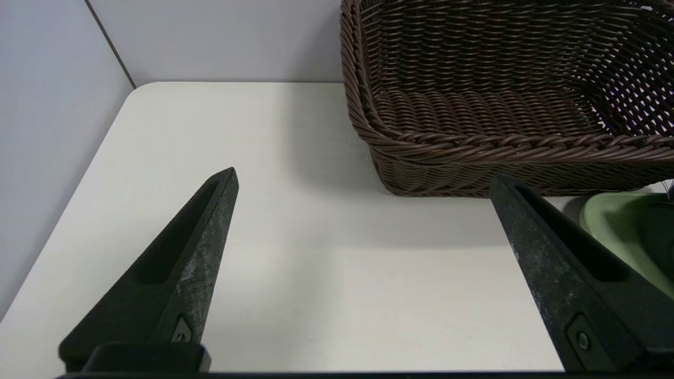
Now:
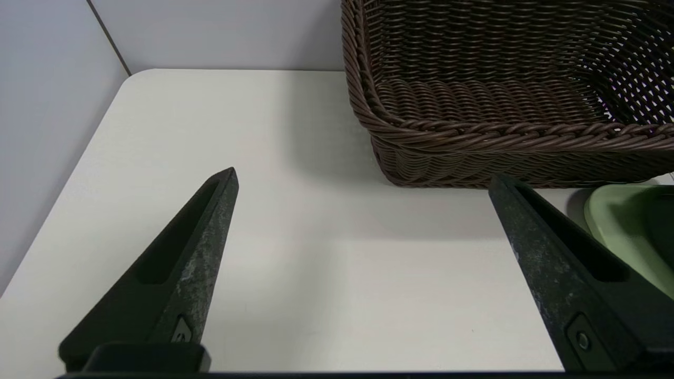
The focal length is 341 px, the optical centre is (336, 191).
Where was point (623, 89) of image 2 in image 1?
[616, 99]
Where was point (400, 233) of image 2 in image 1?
[400, 242]
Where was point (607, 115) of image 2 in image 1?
[601, 124]
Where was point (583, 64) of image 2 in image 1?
[577, 75]
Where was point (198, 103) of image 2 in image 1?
[201, 115]
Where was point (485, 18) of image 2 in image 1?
[480, 31]
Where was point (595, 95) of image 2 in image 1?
[589, 105]
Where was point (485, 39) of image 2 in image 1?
[481, 51]
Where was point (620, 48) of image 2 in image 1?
[612, 60]
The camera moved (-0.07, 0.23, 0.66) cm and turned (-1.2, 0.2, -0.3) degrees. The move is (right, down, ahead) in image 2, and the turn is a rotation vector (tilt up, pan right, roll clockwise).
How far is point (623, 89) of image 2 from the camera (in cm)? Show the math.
Match in image 1: (616, 99)
Lens distortion: small
Corrected for the turn = (616, 99) rotated by (1.2, -0.2, 0.3) degrees = (616, 93)
Disparity in x = 616 - 623 = -7 px, too small to triangulate
Depth by eye ≈ 31.9 cm
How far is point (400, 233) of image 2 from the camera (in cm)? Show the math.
Match in image 1: (400, 242)
Lens distortion: small
Corrected for the turn = (400, 242) rotated by (1.2, -0.2, 0.3) degrees = (398, 235)
Disparity in x = 398 - 400 = -2 px, too small to triangulate
Depth by eye ≈ 26.5 cm
